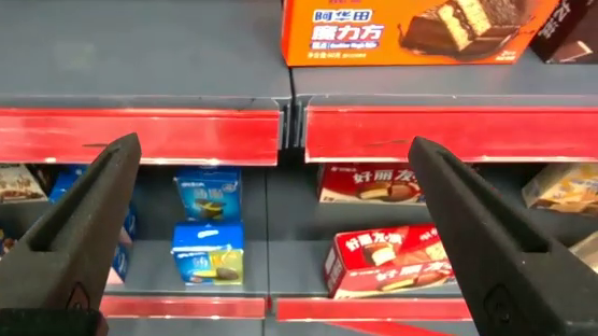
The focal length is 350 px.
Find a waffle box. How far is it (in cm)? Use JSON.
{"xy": [381, 260], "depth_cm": 47.3}
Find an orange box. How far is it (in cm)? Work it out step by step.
Location: (374, 13)
Edge pixels: (284, 14), (549, 14)
Span in the image = 549 - 284 = 265 px
Real span: about 17.5 cm
Depth = focal length * real span / span in the image = 350 * 17.5 / 265 = 23.1 cm
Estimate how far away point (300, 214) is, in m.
0.640
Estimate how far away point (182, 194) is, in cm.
55.7
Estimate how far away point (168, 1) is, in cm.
33.0
